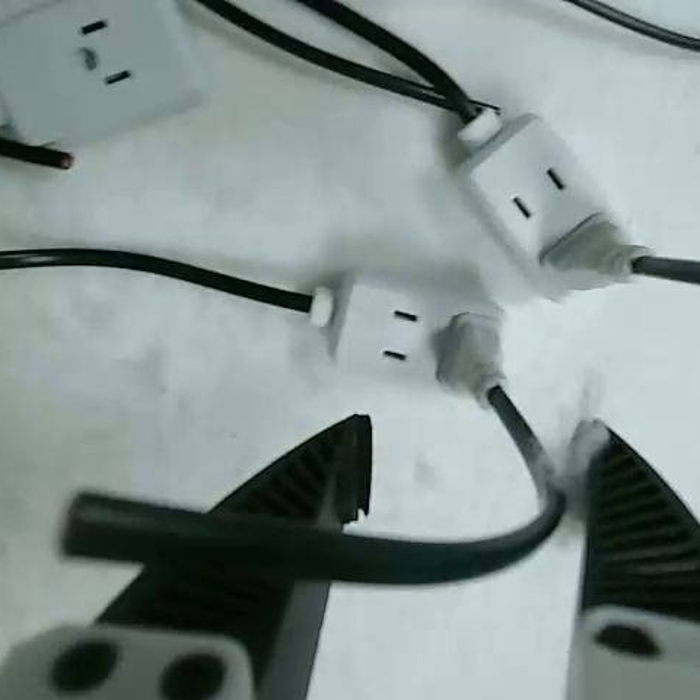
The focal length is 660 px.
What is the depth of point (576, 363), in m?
0.216
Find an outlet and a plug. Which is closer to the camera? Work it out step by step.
Outlet: at (387, 327), depth ≈ 19.6 cm
Plug: at (79, 72), depth ≈ 16.1 cm
Depths: 16.1 < 19.6
Closer to the camera: plug
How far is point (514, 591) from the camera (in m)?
0.240
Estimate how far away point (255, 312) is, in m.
0.202
